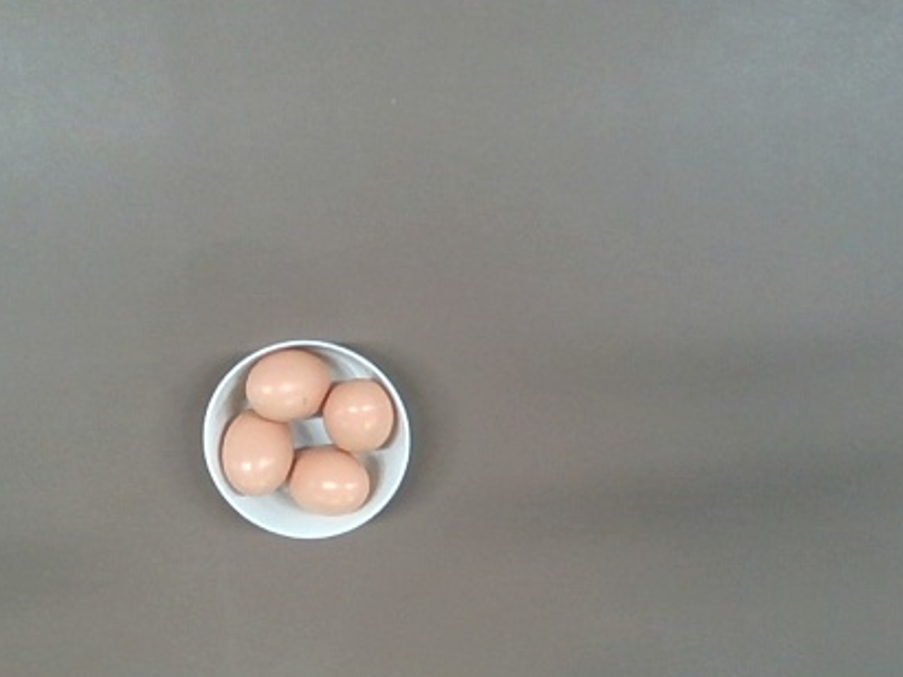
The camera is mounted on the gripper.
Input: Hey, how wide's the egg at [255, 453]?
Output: about 4.0 centimeters
